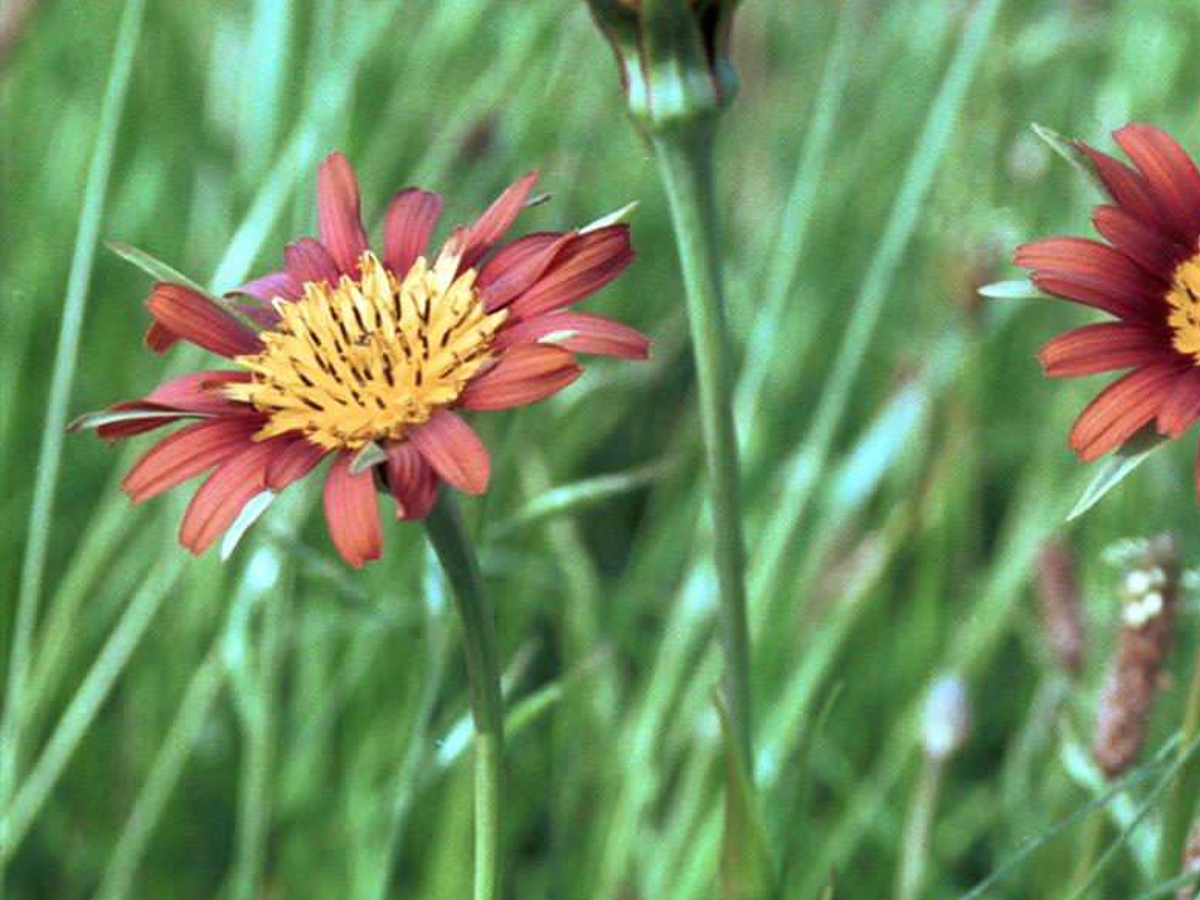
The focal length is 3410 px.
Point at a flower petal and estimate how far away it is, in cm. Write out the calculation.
Pixel: (164, 403)
Opposite edges: (68, 429), (246, 378)
Size in pixels = sqrt((246 - 68)**2 + (429 - 378)**2) = 185 px
True size ~ 1.4 cm
Depth = focal length * true size / size in pixels = 3410 * 1.4 / 185 = 25.8 cm
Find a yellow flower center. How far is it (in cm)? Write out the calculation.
Pixel: (369, 354)
Opposite edges: (243, 403), (498, 311)
Size in pixels = sqrt((498 - 243)**2 + (403 - 311)**2) = 271 px
True size ~ 2.1 cm
Depth = focal length * true size / size in pixels = 3410 * 2.1 / 271 = 26.4 cm
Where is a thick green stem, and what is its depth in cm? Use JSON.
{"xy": [728, 525], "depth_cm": 26.6}
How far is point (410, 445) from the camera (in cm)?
24.7
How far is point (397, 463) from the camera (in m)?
0.245
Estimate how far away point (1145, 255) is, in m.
0.261
